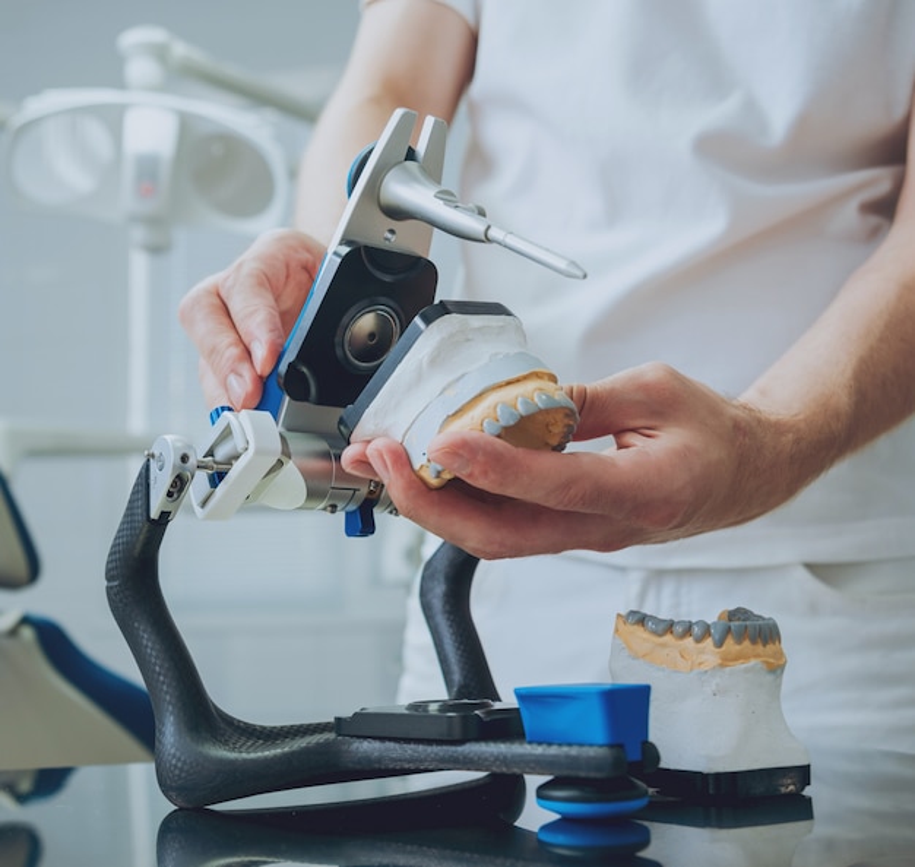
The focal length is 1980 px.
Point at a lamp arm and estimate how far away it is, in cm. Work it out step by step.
Pixel: (200, 67)
Edges: (117, 43), (319, 110)
Size in the image = √((319 − 117)² + (110 − 43)²) = 213 px
Real size ≈ 22.9 cm
Distance from the camera = focal length × real size ÷ size in the image = 1980 × 22.9 ÷ 213 = 212.9 cm
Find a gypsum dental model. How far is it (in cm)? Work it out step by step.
Pixel: (469, 394)
Edges: (361, 414), (557, 382)
Size in the image = √((557 − 361)² + (414 − 382)²) = 199 px
Real size ≈ 7.1 cm
Distance from the camera = focal length × real size ÷ size in the image = 1980 × 7.1 ÷ 199 = 70.6 cm
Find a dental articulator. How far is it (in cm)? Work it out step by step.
Pixel: (300, 467)
Edges: (294, 332), (598, 818)
Size in the image = √((598 − 294)² + (818 − 332)²) = 573 px
Real size ≈ 21.1 cm
Distance from the camera = focal length × real size ÷ size in the image = 1980 × 21.1 ÷ 573 = 72.9 cm
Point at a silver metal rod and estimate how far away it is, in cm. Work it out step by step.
Pixel: (535, 253)
Edges: (487, 230), (586, 275)
Size in the image = √((586 − 487)² + (275 − 230)²) = 109 px
Real size ≈ 3.8 cm
Distance from the camera = focal length × real size ÷ size in the image = 1980 × 3.8 ÷ 109 = 69.0 cm
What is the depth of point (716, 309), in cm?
102.7
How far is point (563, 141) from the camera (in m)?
1.051
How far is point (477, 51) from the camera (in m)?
1.130
